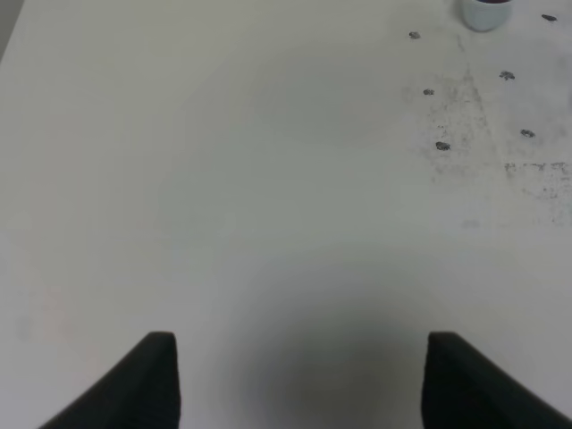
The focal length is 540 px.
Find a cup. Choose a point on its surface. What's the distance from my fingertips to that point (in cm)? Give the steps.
Where the fingertips would meet: pixel (305, 349), depth ≈ 12.4 cm
Cup: pixel (483, 17), depth ≈ 51.9 cm
Forward = object depth - fingertip depth = 51.9 - 12.4 = 39.5 cm
Right of the fingertips ≈ 17.9 cm
Down from the fingertips ≈ -22.0 cm
Straight-line distance = √(forward² + right² + down²) = √(39.5² + 17.9² + (-22.0)²) = 48.6 cm
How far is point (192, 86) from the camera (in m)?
0.505
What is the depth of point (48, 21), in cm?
56.3
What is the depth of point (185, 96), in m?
0.498
